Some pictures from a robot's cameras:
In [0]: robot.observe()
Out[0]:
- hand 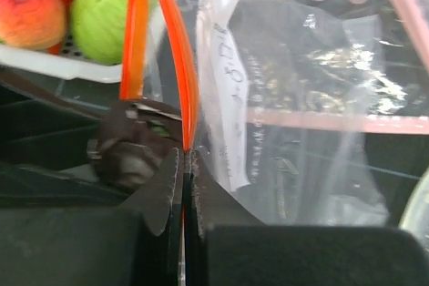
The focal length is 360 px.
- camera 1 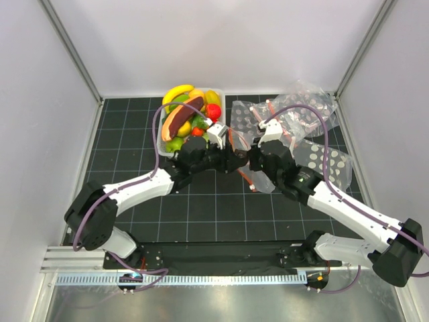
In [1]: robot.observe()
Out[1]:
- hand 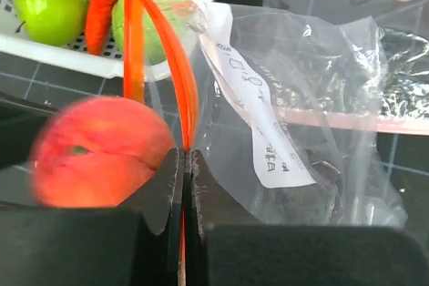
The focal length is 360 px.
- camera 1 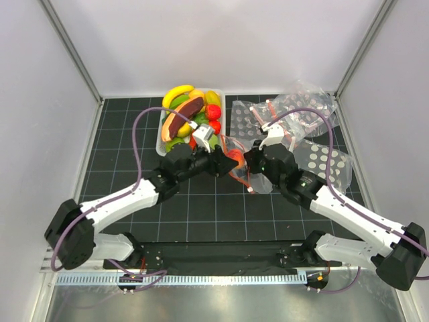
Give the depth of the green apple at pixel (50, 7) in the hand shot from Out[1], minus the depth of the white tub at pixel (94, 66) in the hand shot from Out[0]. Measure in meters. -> 0.073 metres
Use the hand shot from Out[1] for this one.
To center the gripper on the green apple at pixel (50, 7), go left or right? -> left
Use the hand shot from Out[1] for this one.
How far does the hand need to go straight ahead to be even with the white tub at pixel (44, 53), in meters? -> 0.174 metres
